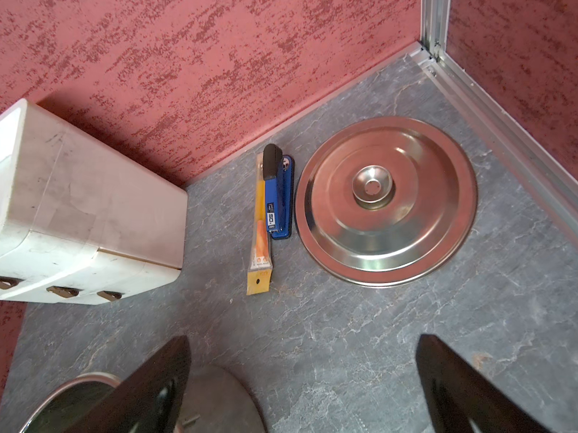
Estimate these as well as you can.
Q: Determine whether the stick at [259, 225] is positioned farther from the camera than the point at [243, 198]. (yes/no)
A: No.
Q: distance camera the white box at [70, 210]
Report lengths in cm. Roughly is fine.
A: 35 cm.
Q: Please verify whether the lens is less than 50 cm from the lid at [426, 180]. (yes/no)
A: Yes.
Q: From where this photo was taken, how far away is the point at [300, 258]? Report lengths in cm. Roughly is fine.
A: 39 cm.
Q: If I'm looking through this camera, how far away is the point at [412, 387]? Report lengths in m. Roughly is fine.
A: 0.27 m.
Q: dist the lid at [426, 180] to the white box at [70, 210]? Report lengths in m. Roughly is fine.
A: 0.50 m.
